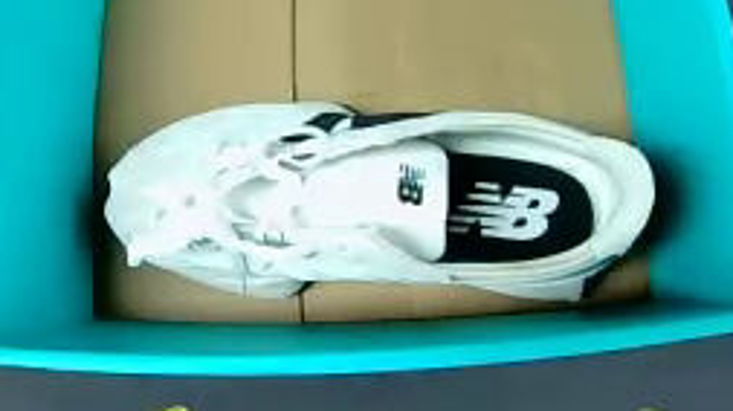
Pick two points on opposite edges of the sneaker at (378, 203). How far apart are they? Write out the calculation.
Actual size ≈ 7.2 cm
Edge pixels: (378, 280), (380, 118)
Size in pixels = √((380 - 378)² + (280 - 118)²) = 162 px
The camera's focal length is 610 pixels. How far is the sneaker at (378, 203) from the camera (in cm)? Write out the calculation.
Distance = focal length × actual size / size in pixels = 610 × 7.2 / 162 = 27.1 cm
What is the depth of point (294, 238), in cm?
27.6
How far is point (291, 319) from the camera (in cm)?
35.7
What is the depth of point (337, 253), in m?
0.27
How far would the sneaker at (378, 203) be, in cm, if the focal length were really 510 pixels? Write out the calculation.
Distance = focal length × actual size / size in pixels = 510 × 7.2 / 162 = 22.7 cm
